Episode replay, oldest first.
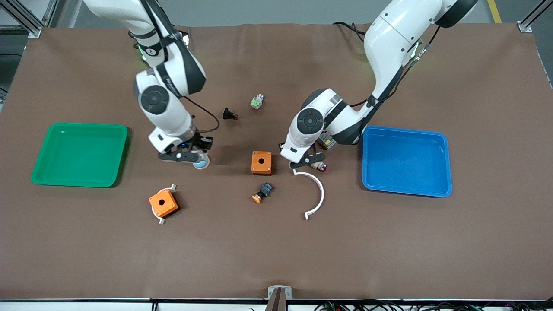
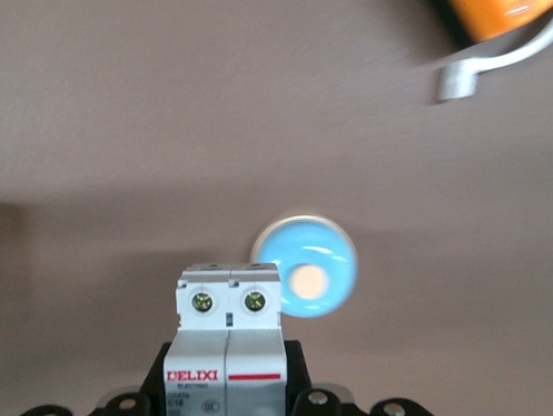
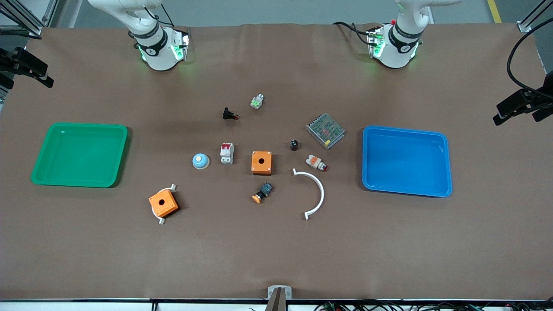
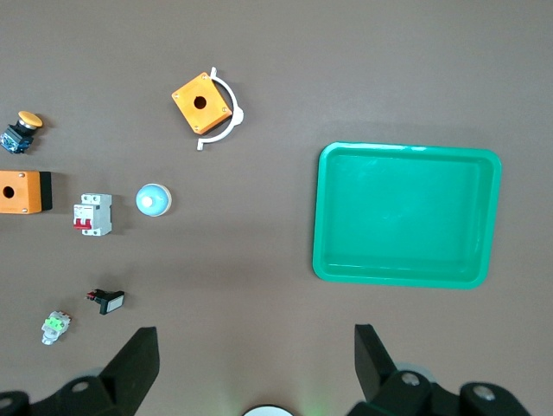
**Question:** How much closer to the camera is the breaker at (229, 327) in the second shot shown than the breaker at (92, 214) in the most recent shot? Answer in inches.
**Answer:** 17.9 inches

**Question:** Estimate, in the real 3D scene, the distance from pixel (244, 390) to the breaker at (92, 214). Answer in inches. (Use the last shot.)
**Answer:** 18.6 inches

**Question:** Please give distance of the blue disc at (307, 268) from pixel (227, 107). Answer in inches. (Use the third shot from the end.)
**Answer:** 4.3 inches

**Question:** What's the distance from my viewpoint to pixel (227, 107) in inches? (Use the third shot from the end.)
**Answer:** 10.3 inches

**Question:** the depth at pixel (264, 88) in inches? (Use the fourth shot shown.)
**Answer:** 24.6 inches

